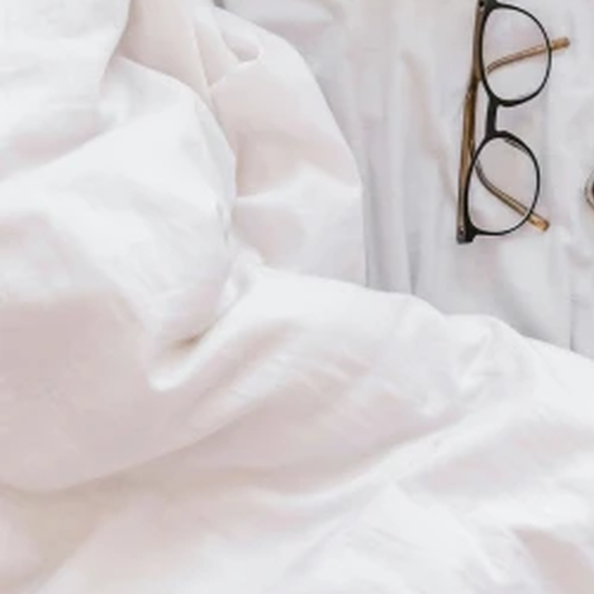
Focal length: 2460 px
more distant: the surface at 84,158 or the surface at 478,65:
The surface at 478,65
more distant: the surface at 146,283 or the eyeglasses located at 500,150:
The eyeglasses located at 500,150
the surface at 462,34 distance from lens:
130 cm
the eyeglasses located at 500,150 to the surface at 478,65 dist:
5 cm
